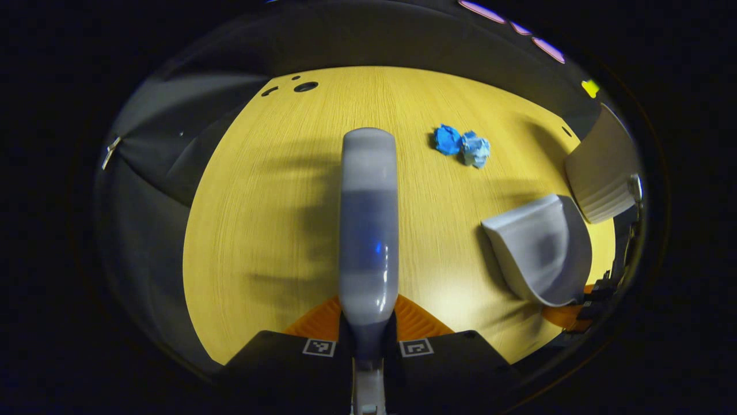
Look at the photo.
Query: The spot at x=451, y=321 further away than the spot at x=223, y=196? Reply YES or NO.
Result: NO.
Query: The spot at x=422, y=192 or the spot at x=375, y=294, which one's closer?
Result: The spot at x=375, y=294.
Query: Could you check if the worktop seen at x=276, y=231 is closer to the camera than 100 mm? Reply YES or NO.
Result: NO.
Query: Quick sanity check: the spot at x=428, y=249 more than 300 mm out from the camera? Reply YES or NO.
Result: NO.
Query: Based on this photo, what's the distance between the worktop seen at x=276, y=231 and the spot at x=451, y=321, in mm?
Result: Approximately 219 mm.
